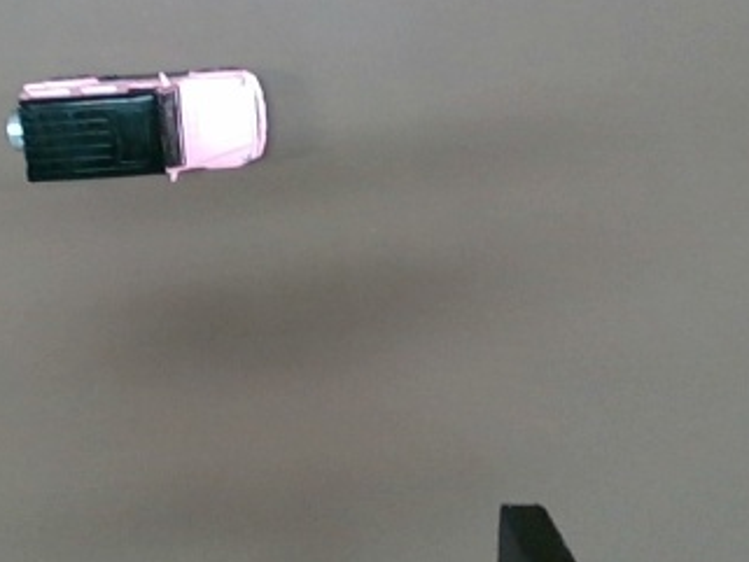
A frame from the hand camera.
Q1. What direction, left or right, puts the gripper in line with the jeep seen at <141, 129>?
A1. left

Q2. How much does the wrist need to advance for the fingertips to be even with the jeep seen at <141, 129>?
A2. approx. 27.4 centimeters

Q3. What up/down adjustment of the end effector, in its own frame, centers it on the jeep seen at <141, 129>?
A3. 6.4 centimeters up

